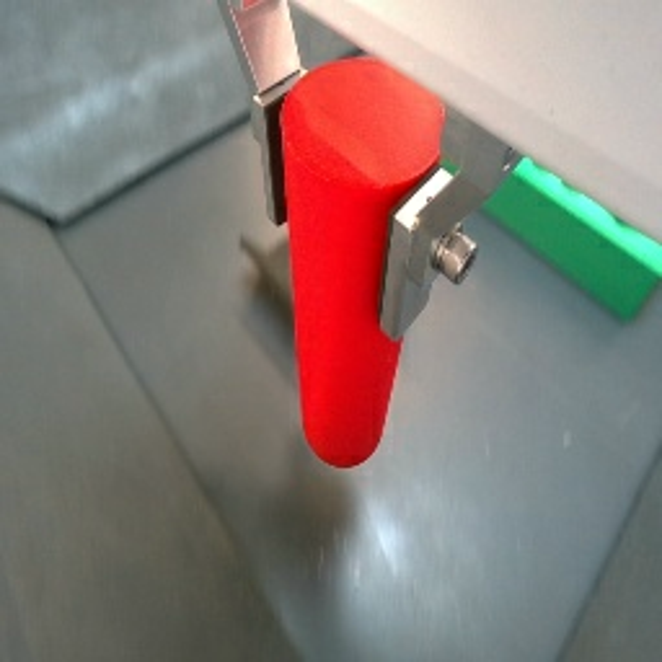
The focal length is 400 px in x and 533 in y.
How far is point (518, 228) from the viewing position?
1.344 ft

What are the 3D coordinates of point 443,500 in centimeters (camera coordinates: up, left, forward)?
(-9.1, -8.6, 28.8)

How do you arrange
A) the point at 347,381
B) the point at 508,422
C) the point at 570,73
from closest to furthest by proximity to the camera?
the point at 570,73, the point at 347,381, the point at 508,422

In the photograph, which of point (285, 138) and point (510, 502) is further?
point (510, 502)

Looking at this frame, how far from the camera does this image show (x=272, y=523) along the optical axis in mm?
281

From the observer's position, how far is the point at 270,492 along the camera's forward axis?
0.291 metres

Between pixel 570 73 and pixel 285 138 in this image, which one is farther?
pixel 285 138

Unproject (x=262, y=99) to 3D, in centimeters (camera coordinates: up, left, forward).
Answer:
(6.0, 2.1, 14.0)

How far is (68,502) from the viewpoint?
218 millimetres

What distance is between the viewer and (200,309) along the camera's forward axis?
371mm

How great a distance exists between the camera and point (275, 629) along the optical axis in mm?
236

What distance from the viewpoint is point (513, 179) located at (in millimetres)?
393

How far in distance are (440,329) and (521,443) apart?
0.096 metres

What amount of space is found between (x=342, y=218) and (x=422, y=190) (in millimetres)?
24

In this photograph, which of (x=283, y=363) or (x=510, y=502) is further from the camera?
(x=283, y=363)

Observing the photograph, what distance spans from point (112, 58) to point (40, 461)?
364 millimetres

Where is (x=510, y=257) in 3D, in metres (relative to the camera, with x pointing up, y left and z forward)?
(0.055, -0.187, 0.402)

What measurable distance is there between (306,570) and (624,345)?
0.310 m

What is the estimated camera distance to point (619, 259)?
347 millimetres

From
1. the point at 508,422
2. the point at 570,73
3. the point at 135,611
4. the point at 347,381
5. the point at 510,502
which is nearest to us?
the point at 570,73

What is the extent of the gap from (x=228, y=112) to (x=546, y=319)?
1.314 ft

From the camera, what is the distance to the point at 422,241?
111 millimetres

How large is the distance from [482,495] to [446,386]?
0.232 ft
